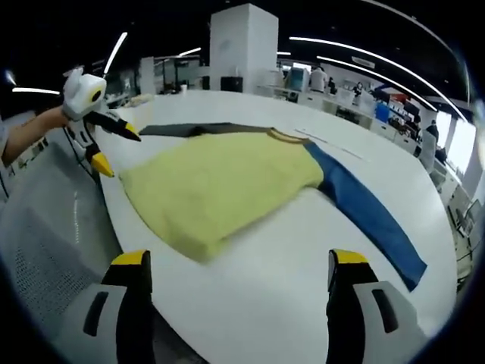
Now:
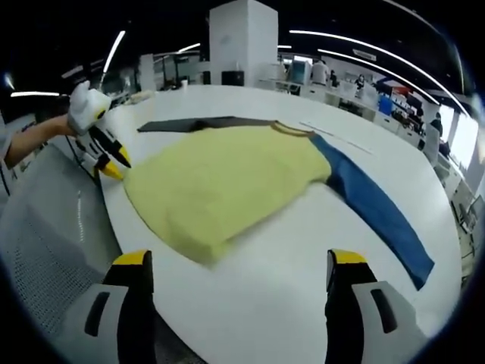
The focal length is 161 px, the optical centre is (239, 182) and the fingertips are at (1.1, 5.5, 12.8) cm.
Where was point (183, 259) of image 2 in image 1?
[181, 257]
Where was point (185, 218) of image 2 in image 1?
[183, 218]
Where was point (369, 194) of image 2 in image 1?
[361, 199]
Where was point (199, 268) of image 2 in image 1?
[197, 267]
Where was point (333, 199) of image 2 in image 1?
[324, 203]
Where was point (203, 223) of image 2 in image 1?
[200, 223]
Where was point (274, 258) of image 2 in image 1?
[268, 257]
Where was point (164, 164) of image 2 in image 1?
[163, 167]
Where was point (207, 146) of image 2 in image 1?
[205, 151]
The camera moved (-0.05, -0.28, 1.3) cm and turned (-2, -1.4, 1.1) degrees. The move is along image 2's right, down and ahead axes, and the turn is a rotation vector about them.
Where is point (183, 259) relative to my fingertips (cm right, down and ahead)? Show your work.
Match in image 1: (181, 257)
Lens distortion: too large to triangulate
Estimated depth ≈ 15.4 cm
Right of the camera ≈ -6.2 cm
Down from the camera ≈ 8.4 cm
From the fingertips = (right, down, depth) − fingertips = (-6.2, 8.4, 15.4) − (1.1, 5.5, 12.8) = (-7.3, 2.9, 2.6) cm
Between the fingers? no
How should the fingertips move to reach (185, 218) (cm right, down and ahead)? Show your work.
Match in image 1: (183, 218)
Lens distortion: small
Without the rotation = (183, 218) rotated by (2, 1.4, -1.1) degrees = (188, 213)
Disparity in y = 213 − 218 = -5 px, too small to triangulate
Estimated depth ≈ 19.5 cm
Right of the camera ≈ -7.0 cm
Down from the camera ≈ 4.5 cm
From the fingertips = (right, down, depth) − fingertips = (-7.0, 4.5, 19.5) − (1.1, 5.5, 12.8) = (-8.1, -1.0, 6.7) cm
Between the fingers? no
